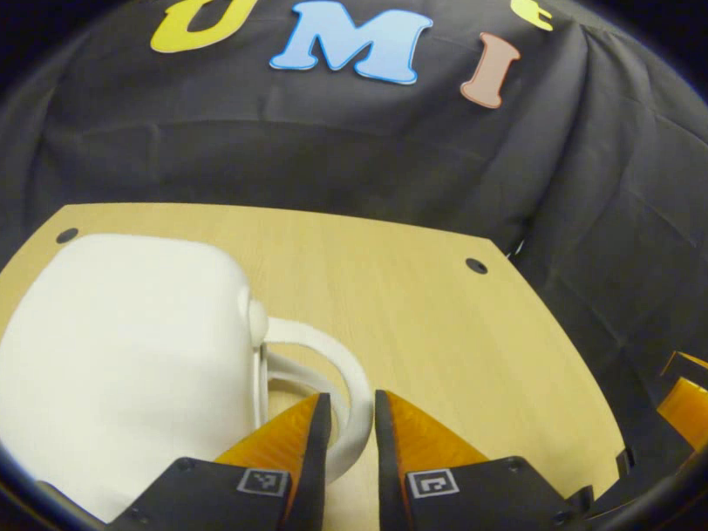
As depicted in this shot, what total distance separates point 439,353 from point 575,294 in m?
0.608

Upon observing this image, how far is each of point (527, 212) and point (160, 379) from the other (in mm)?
925

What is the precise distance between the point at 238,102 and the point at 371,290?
2.203 ft

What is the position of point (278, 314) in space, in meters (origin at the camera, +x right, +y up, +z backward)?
(-0.108, -0.078, -0.381)

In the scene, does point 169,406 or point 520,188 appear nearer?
point 169,406

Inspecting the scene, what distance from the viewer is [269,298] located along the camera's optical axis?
1.325ft

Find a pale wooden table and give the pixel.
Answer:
[424, 311]

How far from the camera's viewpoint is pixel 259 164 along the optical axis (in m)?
0.710

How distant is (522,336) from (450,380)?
212mm

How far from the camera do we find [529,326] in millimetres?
462

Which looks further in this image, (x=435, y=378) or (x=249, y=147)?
(x=249, y=147)

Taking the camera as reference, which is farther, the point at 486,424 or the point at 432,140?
the point at 432,140

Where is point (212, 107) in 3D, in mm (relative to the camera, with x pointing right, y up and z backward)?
(-395, 511, -590)

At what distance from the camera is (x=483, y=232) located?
79.1 cm

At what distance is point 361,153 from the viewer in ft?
2.389

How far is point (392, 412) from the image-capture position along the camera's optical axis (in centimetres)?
12.4

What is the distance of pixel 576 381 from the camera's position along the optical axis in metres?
0.351

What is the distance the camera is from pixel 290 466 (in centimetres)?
7.5

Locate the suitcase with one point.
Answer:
(129, 362)
